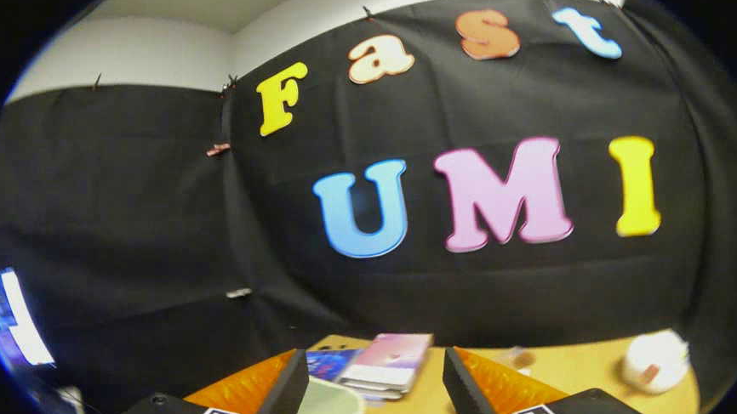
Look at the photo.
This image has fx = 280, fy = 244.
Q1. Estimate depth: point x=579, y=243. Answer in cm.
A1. ~60.6 cm.

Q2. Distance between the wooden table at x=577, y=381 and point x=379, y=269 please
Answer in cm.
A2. ~71.6 cm.

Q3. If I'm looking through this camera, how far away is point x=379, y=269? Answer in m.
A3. ~0.904 m.

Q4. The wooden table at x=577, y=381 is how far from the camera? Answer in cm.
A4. ~36.7 cm.

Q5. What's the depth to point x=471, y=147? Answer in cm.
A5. ~74.6 cm.

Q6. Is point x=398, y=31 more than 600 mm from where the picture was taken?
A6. Yes.

